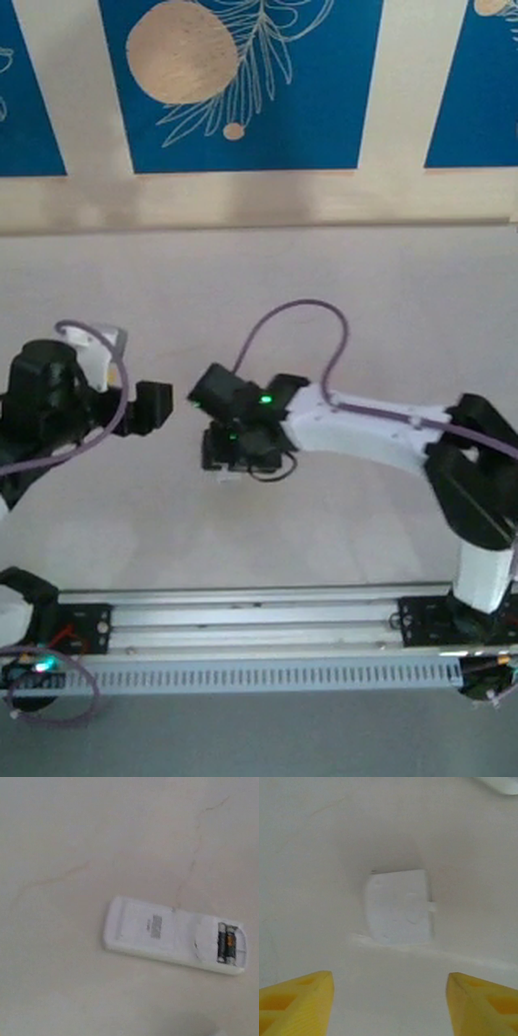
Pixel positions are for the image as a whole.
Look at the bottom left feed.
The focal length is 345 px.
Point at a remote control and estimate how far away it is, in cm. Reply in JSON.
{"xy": [175, 935], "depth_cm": 33.1}
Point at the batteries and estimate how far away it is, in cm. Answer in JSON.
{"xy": [225, 945], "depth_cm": 34.1}
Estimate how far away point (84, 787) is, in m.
0.411
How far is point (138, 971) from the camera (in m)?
0.322
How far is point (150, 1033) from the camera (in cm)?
29.9
